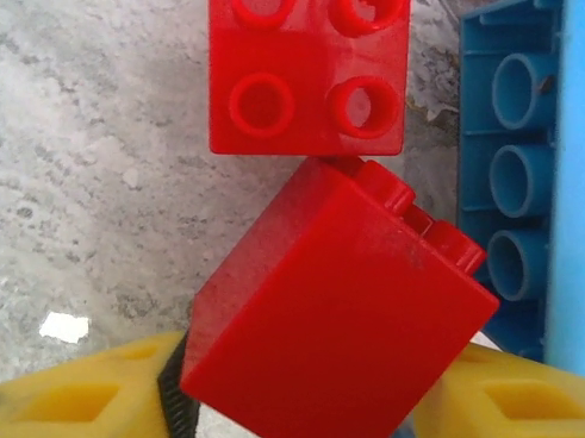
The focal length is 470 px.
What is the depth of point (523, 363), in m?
0.073
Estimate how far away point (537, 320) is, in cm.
8.0
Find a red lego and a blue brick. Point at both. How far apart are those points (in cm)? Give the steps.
Red lego: pixel (309, 23), depth ≈ 6.7 cm
Blue brick: pixel (566, 94), depth ≈ 6.7 cm
Gap across the image ≈ 3.8 cm
Depth gap = 6.7 - 6.7 = 0.0 cm
Total distance = sqrt(gap across the image^2 + depth gap^2) = sqrt(3.8^2 + 0.0^2) = 3.8 cm
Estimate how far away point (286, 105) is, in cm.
6.7
